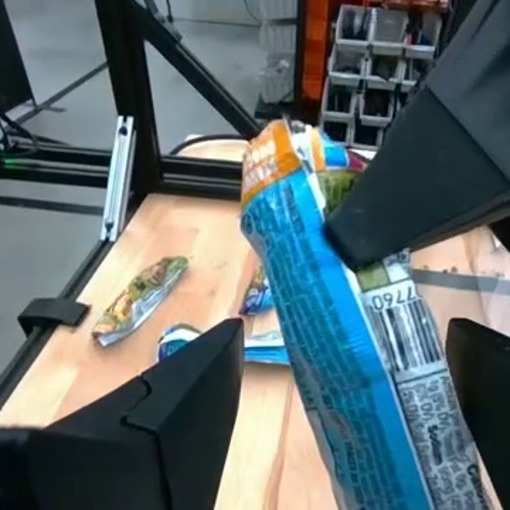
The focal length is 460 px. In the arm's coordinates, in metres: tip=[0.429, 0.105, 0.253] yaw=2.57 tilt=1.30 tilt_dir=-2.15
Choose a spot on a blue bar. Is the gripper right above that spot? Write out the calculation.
Blue bar: at (323, 305)
Spot straight below the gripper: (346, 336)
Error right in the picture: about -0.006 m
Error up in the picture: about -0.009 m (as if seen from straight overhead; perspective puts the point's pixel above the landing spot)
Picture right, in the arm's axes = (cos(yaw), sin(yaw)) = (cos(2.57), sin(2.57)) = (-0.841, 0.541)
Picture up, in the arm's axes = (-sin(yaw), cos(yaw)) = (-0.541, -0.841)
Move = error right * picture right + error up * picture up = -0.006 * (-0.841, 0.541) + (-0.009) * (-0.541, -0.841) = (0.010, 0.004) m
Target = tip + move = (0.429, 0.105) + (0.010, 0.004) = (0.439, 0.109) m
Length of the move = sqrt(0.010^2 + 0.004^2) = 0.011 m
Lined up (within 0.02 m)? 0.011 < 0.02, so yes
